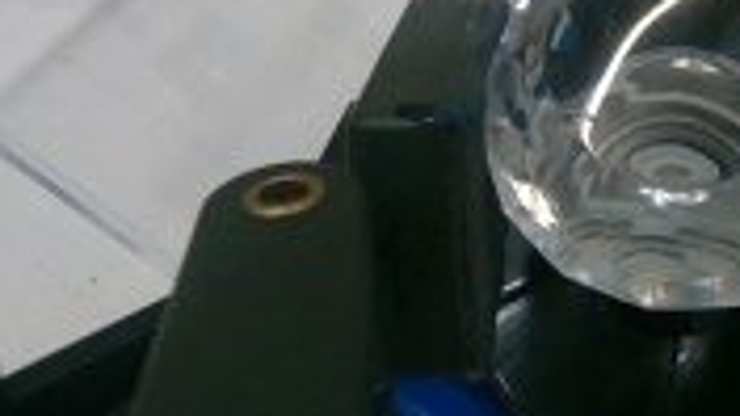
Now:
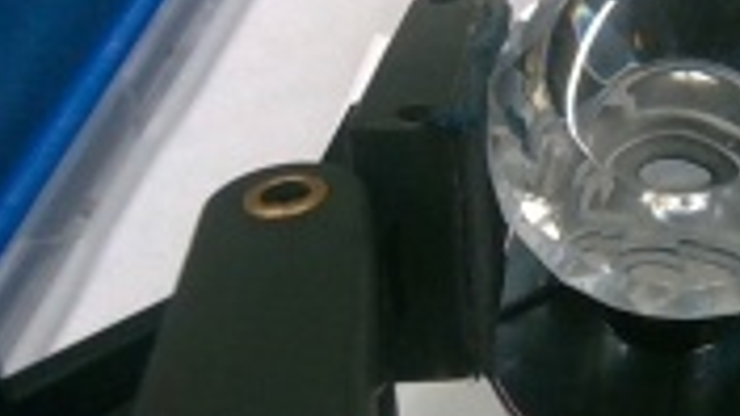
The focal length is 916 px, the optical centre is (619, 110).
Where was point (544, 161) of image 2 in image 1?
moved
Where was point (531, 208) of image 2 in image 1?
moved
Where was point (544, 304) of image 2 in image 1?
moved
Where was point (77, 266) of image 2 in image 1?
out of view
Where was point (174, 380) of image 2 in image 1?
on the gripper
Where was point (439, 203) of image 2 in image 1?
on the gripper
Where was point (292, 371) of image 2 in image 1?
on the gripper
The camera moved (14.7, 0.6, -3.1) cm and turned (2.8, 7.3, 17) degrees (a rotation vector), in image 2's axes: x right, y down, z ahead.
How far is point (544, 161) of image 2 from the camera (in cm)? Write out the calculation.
Same point in image 1: it moved, so can't triangulate
Depth by eye ≈ 8.1 cm
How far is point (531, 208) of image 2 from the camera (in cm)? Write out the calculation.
Same point in image 1: it moved, so can't triangulate
Depth by eye ≈ 8.2 cm
